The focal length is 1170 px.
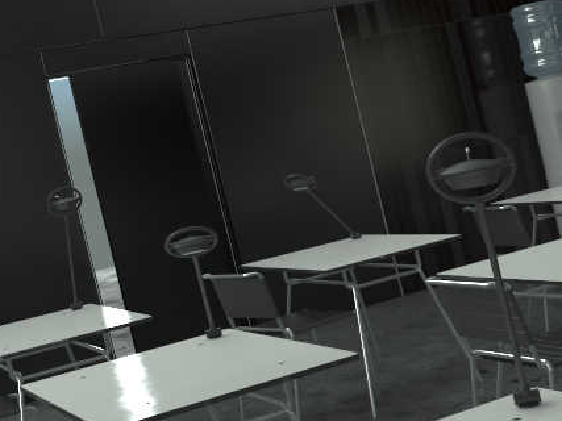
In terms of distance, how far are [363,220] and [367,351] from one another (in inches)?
101

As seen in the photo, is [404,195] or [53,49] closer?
[53,49]

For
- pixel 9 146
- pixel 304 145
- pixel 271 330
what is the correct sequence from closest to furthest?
pixel 271 330
pixel 9 146
pixel 304 145

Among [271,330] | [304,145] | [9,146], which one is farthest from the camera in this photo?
[304,145]

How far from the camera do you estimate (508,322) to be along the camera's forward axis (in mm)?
2147

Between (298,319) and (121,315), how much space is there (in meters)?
0.92

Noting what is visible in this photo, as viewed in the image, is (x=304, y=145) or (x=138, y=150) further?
(x=304, y=145)

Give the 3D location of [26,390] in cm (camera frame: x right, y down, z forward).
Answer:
(-75, 53, 349)

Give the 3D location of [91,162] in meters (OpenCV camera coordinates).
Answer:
(-1.09, -0.28, 6.73)

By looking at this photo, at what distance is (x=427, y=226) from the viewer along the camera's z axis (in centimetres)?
794

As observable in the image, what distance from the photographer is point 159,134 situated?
7103 mm

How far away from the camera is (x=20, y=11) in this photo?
6804 mm

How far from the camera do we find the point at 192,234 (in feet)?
23.6

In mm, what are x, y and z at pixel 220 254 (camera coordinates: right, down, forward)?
(-378, 273, 7348)

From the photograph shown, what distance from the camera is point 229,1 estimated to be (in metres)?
7.38

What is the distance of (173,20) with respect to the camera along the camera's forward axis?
23.6 ft

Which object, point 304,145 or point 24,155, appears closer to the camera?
point 24,155

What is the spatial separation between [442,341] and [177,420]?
4.88 feet

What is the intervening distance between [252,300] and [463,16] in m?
3.84

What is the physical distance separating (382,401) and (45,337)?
5.07 feet

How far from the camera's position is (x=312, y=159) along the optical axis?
24.9 ft

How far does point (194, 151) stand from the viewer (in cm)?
729

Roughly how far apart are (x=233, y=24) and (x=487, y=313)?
164 inches
